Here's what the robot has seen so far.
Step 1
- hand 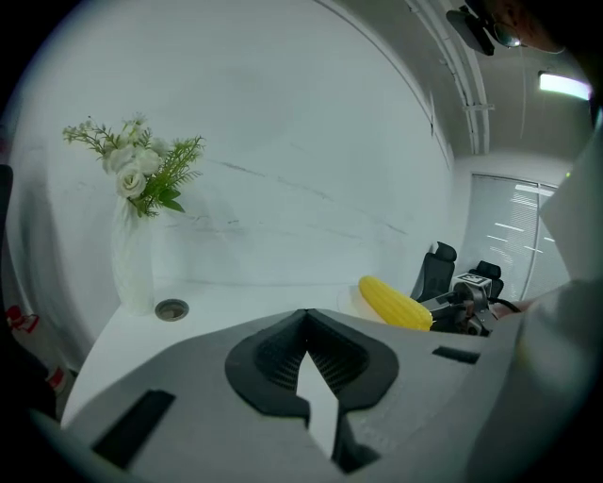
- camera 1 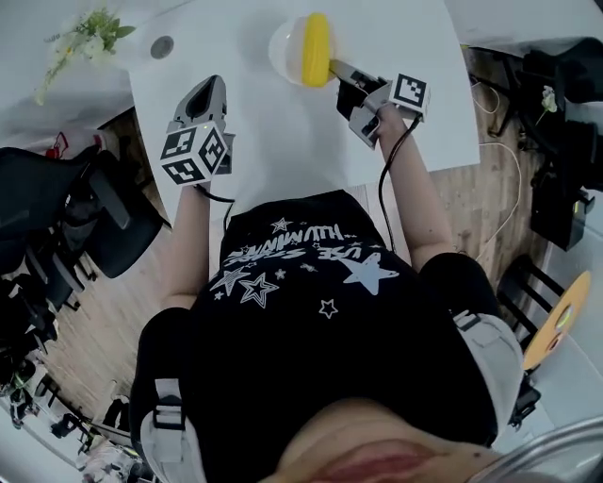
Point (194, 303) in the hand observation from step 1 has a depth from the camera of 264 mm.
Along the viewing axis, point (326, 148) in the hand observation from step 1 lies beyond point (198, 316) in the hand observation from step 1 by 186 mm.
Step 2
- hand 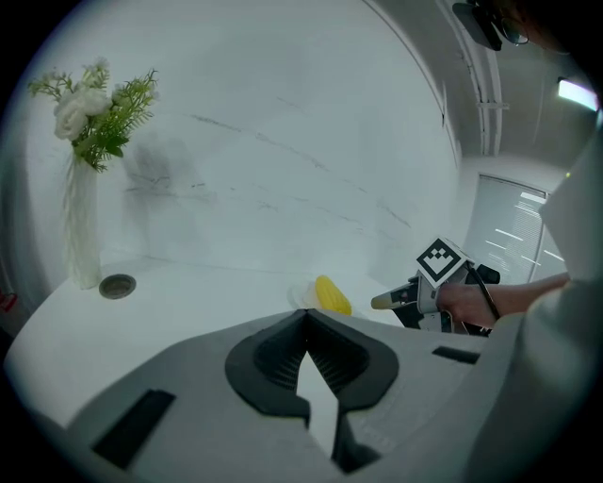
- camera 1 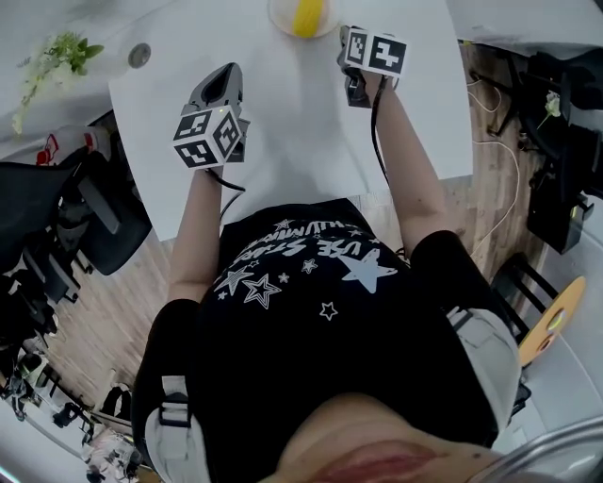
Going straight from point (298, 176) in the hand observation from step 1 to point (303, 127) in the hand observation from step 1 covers 159 mm.
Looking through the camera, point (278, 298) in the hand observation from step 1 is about 389 mm away.
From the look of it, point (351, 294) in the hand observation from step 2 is 414 mm from the camera.
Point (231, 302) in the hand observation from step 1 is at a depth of 315 mm.
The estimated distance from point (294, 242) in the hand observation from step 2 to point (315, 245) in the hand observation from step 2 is 74 mm.
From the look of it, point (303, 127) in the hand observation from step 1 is 366 mm from the camera.
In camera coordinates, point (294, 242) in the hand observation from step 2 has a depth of 400 mm.
